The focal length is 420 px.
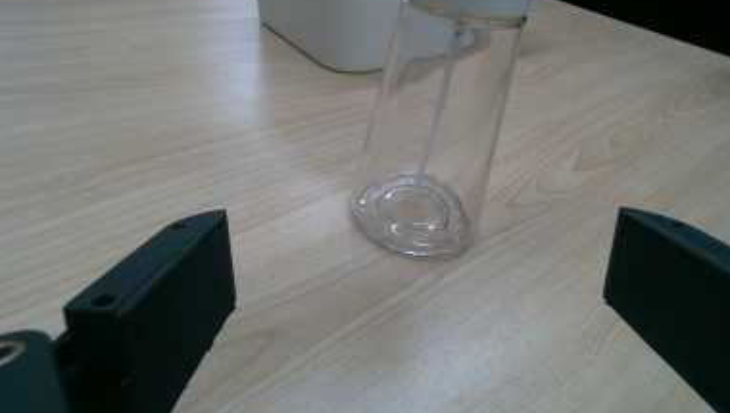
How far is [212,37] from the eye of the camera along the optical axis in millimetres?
367

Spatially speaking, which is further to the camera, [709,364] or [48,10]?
[48,10]

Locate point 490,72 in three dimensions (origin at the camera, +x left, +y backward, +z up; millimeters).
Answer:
(-45, -148, 48)

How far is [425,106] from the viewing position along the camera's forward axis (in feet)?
0.51

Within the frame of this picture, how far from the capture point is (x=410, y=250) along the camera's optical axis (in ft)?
0.61

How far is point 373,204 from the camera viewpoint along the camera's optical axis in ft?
0.61

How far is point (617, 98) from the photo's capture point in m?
0.37

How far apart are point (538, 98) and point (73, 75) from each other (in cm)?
34.9

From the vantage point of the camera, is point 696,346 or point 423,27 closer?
point 696,346

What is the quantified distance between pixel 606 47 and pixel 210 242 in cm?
55.0

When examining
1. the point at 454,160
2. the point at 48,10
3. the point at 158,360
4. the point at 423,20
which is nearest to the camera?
the point at 158,360

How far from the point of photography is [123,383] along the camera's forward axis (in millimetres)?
62

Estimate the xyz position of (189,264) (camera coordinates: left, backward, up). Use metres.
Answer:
(0.032, -0.077, -0.011)

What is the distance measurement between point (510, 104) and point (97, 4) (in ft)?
1.29

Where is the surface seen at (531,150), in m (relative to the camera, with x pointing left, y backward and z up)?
(-0.112, -0.277, 0.038)

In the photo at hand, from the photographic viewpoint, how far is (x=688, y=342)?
0.243 ft

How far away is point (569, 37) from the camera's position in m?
0.50

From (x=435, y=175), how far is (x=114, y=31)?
12.97 inches

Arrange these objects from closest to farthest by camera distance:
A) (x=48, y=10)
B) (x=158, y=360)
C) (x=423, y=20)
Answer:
1. (x=158, y=360)
2. (x=423, y=20)
3. (x=48, y=10)

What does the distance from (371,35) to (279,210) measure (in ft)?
0.60

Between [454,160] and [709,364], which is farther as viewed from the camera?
[454,160]

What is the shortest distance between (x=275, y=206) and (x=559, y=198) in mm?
160

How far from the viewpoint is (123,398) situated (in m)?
0.06
